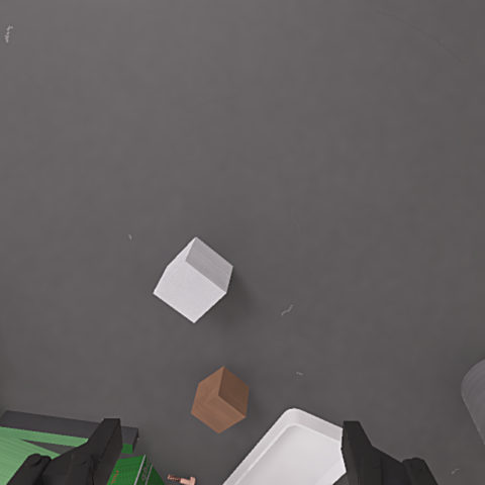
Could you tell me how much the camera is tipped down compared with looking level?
62 degrees
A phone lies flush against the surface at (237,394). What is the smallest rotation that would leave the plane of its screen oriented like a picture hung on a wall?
0 degrees
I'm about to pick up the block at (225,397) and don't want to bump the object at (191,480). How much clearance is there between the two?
7.5 centimetres
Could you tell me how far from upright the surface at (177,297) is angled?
90 degrees
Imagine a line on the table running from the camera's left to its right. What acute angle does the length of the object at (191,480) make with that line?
21 degrees
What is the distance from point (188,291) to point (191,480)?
17.0 centimetres
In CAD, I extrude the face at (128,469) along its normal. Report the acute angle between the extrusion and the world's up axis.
90 degrees
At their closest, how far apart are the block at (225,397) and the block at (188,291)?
5.0 centimetres
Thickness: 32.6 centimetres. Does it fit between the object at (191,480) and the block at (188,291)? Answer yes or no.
no
